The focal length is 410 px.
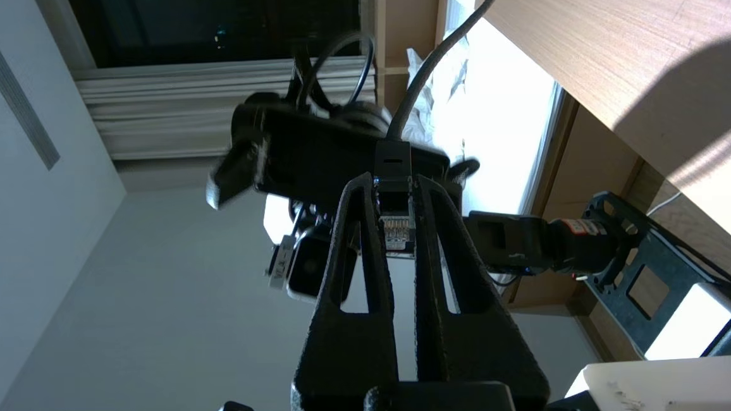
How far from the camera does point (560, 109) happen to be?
134.6 centimetres

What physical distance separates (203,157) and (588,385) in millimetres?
3073

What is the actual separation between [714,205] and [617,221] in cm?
18.9

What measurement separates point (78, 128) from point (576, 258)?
3.005 meters

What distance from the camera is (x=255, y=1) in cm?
260.2

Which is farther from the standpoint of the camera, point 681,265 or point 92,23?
point 92,23

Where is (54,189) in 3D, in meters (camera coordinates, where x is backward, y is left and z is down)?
(-2.348, 1.829, -0.095)

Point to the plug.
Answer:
(396,227)

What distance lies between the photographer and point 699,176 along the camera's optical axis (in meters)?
0.455

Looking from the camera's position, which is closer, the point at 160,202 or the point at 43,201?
the point at 43,201

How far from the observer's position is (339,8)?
2.631 meters

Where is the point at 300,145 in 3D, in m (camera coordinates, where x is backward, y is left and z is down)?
(-0.243, 0.040, -0.036)

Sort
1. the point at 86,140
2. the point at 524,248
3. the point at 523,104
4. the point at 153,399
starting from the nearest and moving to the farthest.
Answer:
the point at 524,248
the point at 523,104
the point at 153,399
the point at 86,140

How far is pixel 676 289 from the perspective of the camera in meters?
0.520

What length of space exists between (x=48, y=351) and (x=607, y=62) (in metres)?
2.629

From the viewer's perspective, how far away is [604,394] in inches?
12.74

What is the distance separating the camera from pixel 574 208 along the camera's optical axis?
5.327ft

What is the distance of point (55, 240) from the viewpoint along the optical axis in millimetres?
2317
